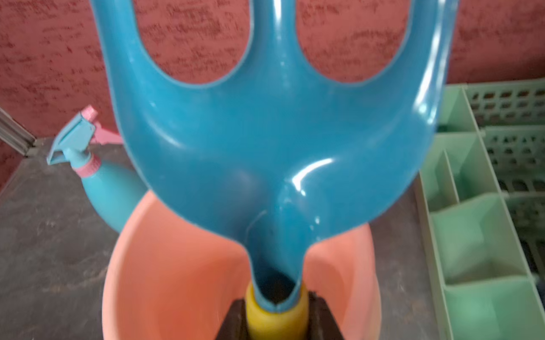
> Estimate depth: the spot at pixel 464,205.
32 centimeters
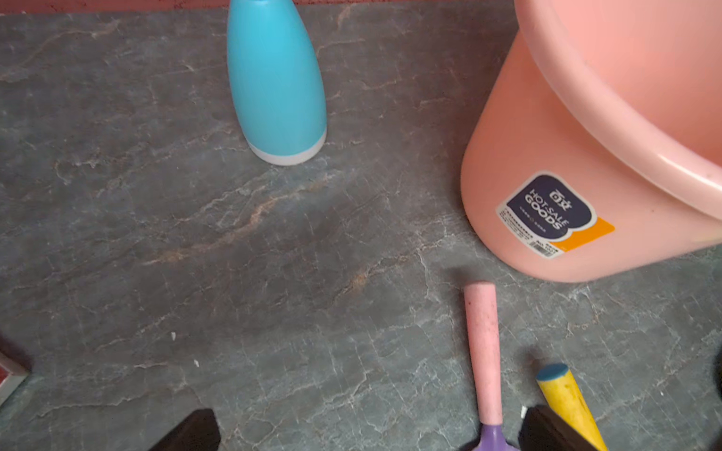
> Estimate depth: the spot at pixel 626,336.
28 centimeters
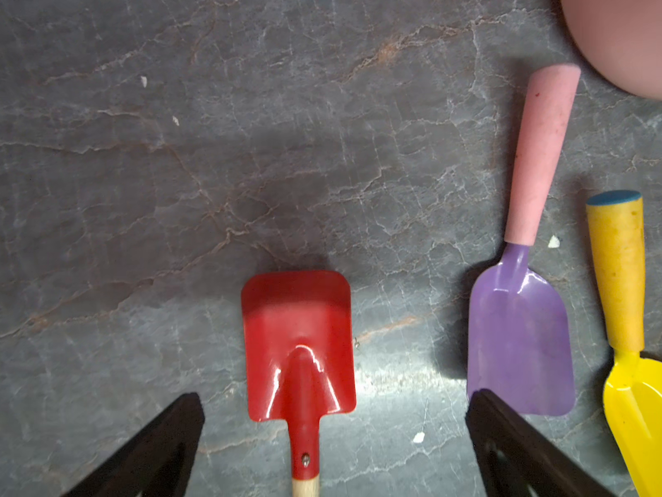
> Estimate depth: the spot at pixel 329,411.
18 centimeters
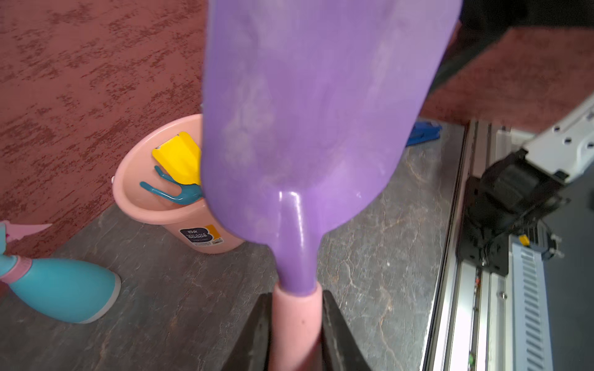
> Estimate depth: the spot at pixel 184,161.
39 centimeters
